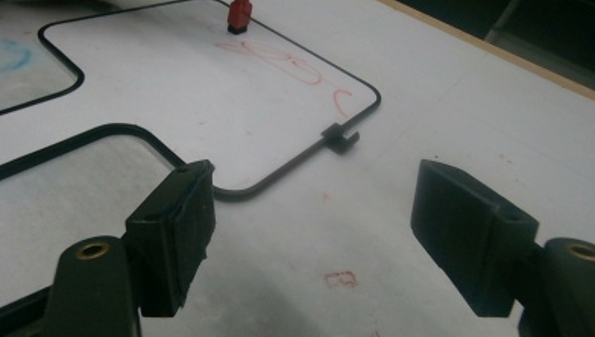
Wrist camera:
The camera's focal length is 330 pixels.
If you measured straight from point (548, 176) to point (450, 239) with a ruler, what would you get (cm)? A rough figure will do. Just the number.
20

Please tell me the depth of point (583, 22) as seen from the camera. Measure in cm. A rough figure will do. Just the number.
130

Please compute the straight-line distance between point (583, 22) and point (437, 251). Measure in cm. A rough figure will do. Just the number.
172

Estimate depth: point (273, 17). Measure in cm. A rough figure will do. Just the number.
32

